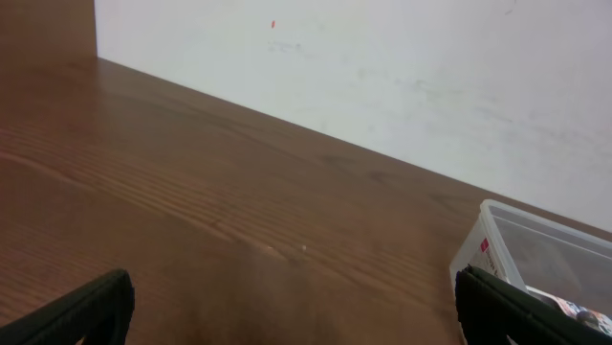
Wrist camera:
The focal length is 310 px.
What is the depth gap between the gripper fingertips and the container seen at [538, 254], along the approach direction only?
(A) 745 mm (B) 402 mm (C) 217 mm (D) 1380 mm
C
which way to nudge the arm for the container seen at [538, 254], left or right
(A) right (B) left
A
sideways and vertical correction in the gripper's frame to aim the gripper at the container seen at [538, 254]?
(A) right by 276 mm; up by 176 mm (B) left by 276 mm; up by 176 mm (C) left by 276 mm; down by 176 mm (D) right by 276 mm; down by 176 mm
D
